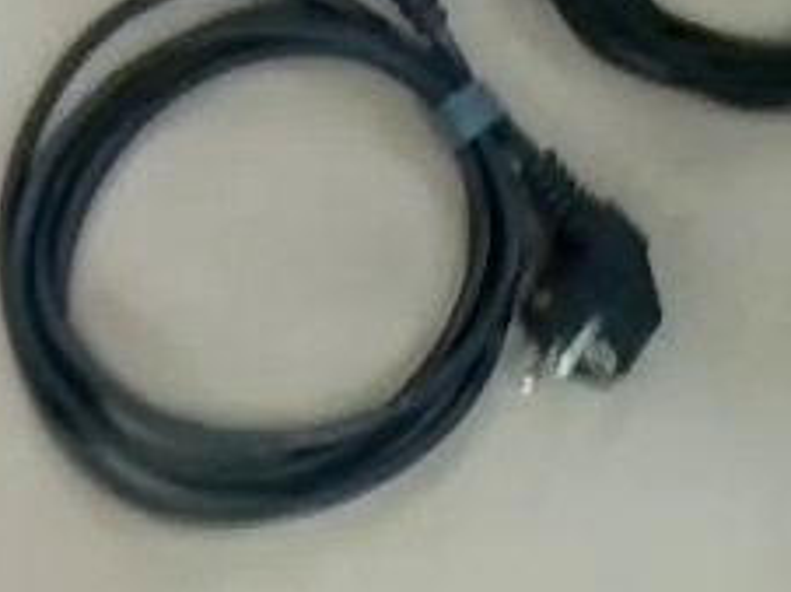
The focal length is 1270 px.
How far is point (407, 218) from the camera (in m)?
0.361
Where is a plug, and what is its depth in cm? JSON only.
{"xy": [589, 310], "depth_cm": 34.6}
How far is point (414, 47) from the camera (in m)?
0.350
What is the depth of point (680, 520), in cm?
37.6
